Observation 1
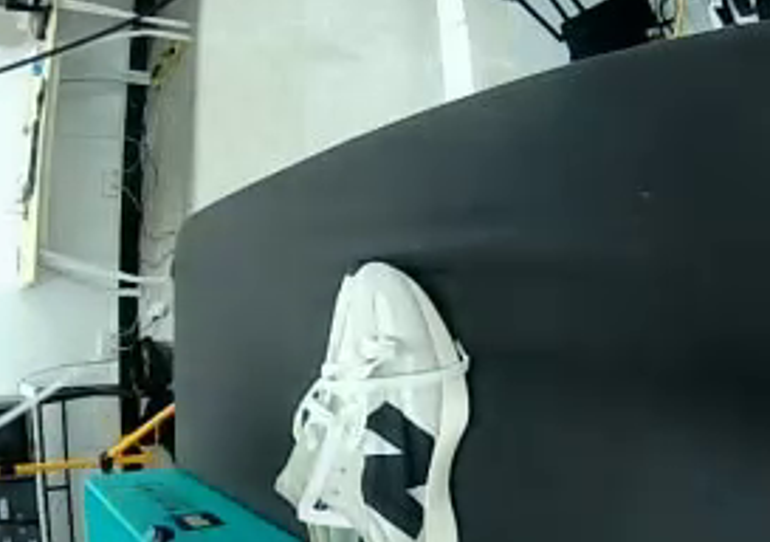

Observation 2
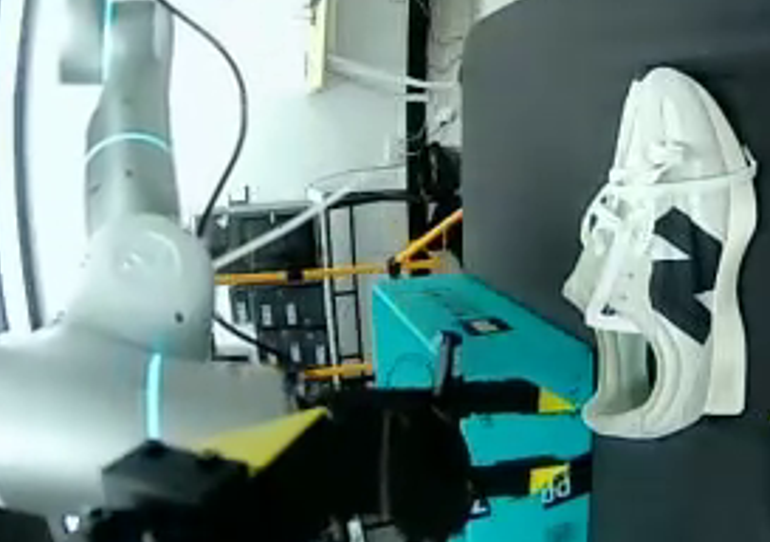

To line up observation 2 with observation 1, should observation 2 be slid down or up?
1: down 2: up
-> 1: down
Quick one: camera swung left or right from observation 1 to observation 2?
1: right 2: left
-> 2: left
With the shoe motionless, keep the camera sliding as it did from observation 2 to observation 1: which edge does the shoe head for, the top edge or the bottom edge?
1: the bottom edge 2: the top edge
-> 1: the bottom edge
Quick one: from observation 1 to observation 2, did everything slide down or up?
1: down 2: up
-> 2: up
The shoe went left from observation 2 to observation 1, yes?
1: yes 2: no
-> 1: yes
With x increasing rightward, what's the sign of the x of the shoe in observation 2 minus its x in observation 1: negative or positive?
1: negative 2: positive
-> 2: positive
